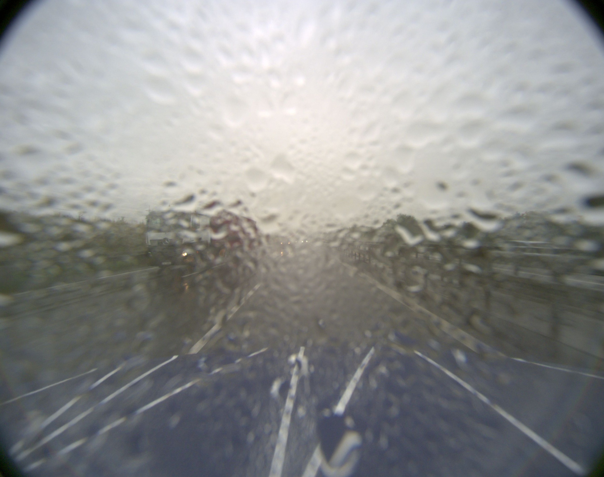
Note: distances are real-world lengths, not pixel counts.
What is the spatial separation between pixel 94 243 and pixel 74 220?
5810 mm

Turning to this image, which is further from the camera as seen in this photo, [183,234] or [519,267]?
[183,234]

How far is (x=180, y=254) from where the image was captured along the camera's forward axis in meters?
11.4

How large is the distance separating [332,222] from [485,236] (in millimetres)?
40520

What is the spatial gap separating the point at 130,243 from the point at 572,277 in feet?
90.5

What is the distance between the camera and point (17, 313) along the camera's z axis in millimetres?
5199

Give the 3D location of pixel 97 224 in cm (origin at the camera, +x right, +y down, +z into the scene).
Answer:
(-2003, -157, 2071)

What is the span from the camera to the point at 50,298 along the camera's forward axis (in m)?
6.64

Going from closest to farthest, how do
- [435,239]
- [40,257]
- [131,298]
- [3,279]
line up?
1. [131,298]
2. [3,279]
3. [40,257]
4. [435,239]

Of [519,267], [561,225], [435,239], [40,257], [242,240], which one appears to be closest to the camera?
[519,267]

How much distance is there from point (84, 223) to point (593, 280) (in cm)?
3003

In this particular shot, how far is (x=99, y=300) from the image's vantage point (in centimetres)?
631

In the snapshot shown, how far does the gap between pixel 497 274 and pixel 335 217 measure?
1011 cm

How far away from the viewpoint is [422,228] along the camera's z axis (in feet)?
175

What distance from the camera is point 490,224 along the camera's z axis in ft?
106

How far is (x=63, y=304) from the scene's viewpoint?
232 inches

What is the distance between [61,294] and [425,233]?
5722 centimetres

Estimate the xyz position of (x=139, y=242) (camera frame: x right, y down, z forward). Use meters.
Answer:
(-17.00, 0.20, 22.00)

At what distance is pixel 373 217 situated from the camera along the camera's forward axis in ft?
9.77

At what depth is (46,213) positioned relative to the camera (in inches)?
682

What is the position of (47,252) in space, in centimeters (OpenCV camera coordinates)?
(-1646, 73, 1366)

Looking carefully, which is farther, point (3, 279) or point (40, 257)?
point (40, 257)

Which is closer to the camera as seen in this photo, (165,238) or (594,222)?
(165,238)
